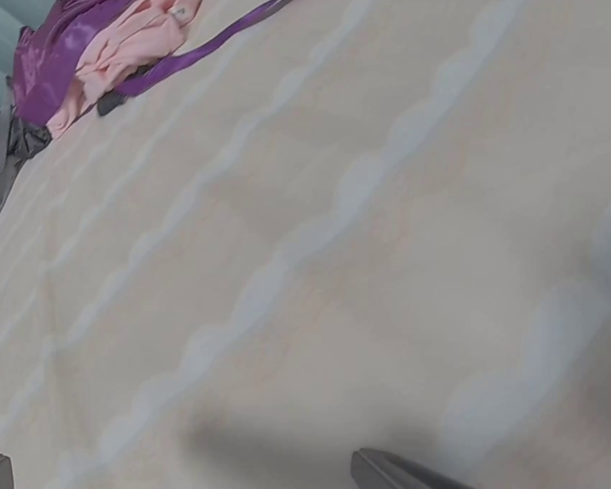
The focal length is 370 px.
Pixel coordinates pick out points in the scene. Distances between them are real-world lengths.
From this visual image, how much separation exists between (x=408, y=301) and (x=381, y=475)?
4.8cm

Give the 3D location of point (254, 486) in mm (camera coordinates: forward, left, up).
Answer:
(97, 11, -71)

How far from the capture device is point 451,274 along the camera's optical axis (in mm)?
108

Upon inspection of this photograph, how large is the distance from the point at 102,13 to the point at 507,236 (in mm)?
384

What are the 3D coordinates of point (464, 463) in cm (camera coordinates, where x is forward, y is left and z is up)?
(8.2, -4.1, -5.0)

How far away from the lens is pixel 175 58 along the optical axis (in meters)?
0.264

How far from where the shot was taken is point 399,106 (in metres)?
0.145

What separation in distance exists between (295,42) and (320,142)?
84 mm

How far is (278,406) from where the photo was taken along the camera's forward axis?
4.28 inches

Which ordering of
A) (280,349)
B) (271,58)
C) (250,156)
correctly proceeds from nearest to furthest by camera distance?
(280,349), (250,156), (271,58)

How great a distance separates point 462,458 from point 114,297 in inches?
6.49

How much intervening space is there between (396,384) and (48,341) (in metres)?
0.198

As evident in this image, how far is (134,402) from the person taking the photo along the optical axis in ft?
0.432

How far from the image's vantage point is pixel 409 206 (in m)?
0.124

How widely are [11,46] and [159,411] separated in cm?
161.3

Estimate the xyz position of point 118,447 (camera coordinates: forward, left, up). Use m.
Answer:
(0.123, 0.071, -0.083)

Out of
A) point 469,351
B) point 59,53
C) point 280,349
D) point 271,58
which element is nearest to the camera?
point 469,351

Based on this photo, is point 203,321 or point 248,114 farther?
point 248,114

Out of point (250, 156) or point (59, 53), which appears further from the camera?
point (59, 53)

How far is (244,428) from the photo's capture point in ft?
0.357

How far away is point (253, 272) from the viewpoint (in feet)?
0.458

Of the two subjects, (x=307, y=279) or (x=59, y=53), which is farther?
(x=59, y=53)

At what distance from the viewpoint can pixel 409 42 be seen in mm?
158
